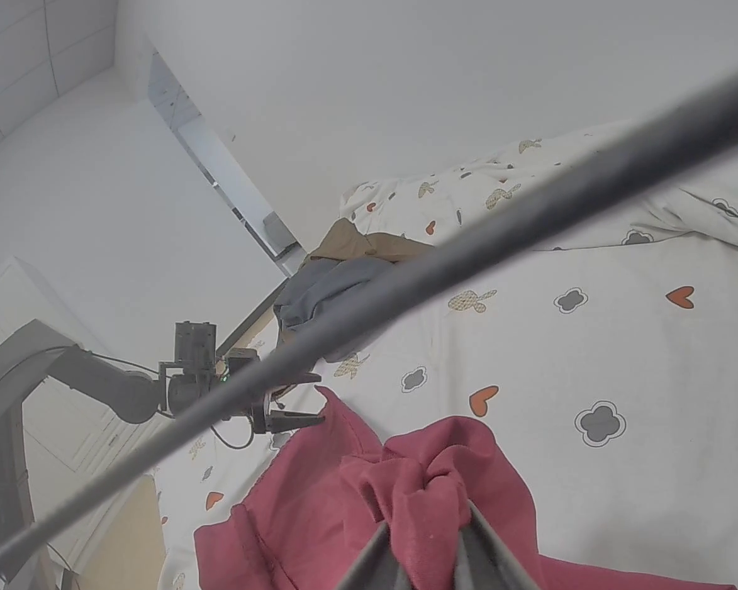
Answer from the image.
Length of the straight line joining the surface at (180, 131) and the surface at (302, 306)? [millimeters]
5215 millimeters
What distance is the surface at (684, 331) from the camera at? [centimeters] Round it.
23 centimeters
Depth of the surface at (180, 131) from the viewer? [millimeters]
4403 millimeters
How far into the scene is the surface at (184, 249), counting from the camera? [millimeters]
3021 millimeters
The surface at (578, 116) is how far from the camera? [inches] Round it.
29 inches
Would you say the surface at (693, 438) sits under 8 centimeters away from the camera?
no
